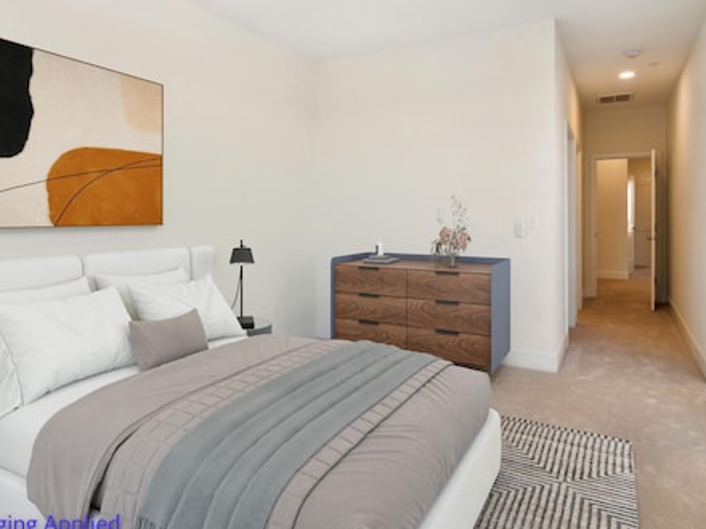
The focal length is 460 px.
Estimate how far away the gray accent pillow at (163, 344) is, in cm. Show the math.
Opposite edges: (130, 348), (203, 327)
Physical size: about 36.3 cm
Size in the image = sqrt((203 - 130)^2 + (348 - 327)^2) = 76 px
Distance = focal length * physical size / size in the image = 460 * 36.3 / 76 = 219.7 cm
